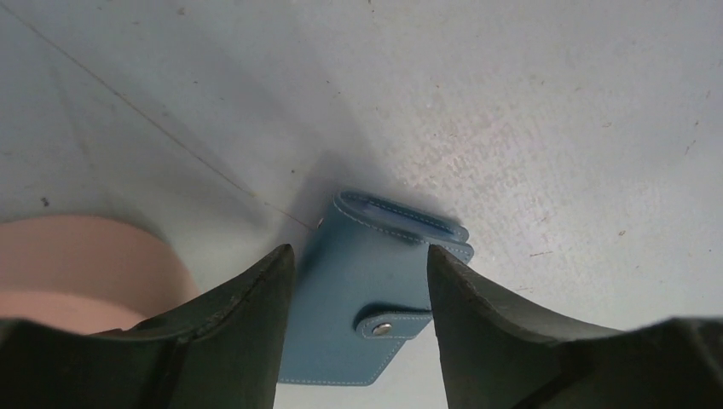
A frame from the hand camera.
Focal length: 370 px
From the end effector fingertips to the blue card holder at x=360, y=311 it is 3.8 cm.
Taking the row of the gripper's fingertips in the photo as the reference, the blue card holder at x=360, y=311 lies below it.
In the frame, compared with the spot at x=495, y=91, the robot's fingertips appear lower.
